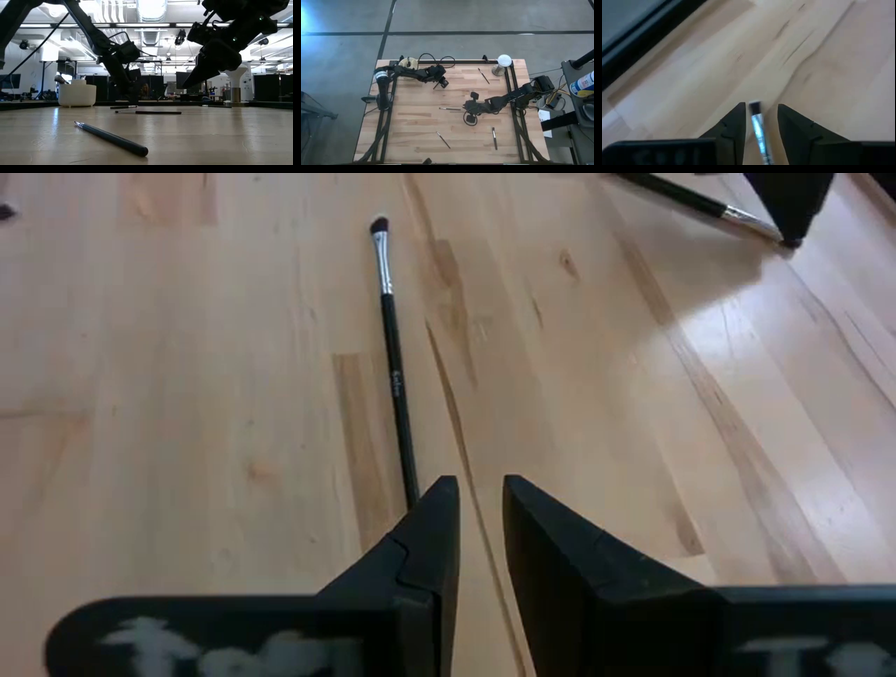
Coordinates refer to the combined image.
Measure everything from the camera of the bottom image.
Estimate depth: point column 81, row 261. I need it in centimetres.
around 19.2 cm

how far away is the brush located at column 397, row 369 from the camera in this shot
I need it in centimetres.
around 19.2 cm

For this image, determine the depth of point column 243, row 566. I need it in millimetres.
around 151 mm

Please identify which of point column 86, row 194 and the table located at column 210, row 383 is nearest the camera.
the table located at column 210, row 383

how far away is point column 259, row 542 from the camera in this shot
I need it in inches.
around 6.1 in

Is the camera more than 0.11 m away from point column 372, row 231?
yes

